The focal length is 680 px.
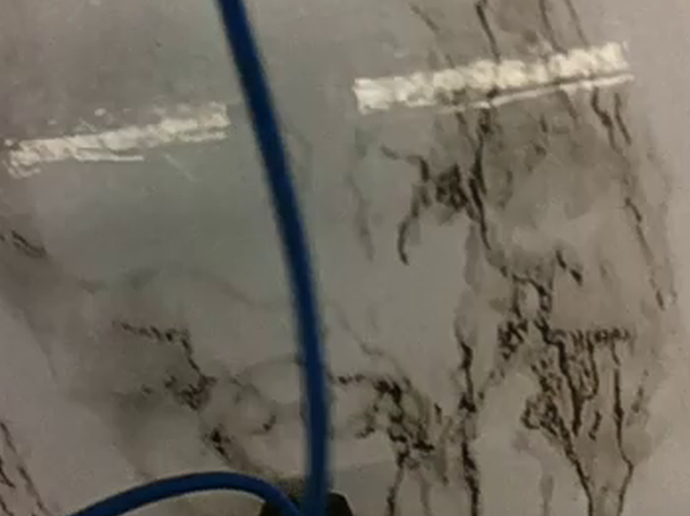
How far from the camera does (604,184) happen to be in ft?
0.309

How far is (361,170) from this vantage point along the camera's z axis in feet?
0.299

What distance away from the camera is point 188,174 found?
0.089 meters

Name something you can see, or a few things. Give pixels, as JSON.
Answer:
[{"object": "blue cable", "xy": [257, 109]}]

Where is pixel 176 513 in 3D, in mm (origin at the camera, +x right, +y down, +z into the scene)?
(-25, 40, 98)

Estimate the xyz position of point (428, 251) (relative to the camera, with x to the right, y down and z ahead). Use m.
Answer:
(0.012, -0.001, 0.094)

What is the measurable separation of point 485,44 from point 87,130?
5.6 cm

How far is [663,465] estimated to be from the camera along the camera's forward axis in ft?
0.341

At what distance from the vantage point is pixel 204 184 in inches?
3.53

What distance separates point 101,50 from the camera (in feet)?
0.280

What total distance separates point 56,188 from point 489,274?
62 mm

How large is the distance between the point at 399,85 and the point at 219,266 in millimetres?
35

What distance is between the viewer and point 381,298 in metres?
0.094

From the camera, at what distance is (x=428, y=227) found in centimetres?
9.3

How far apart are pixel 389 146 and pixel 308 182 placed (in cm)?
1.2
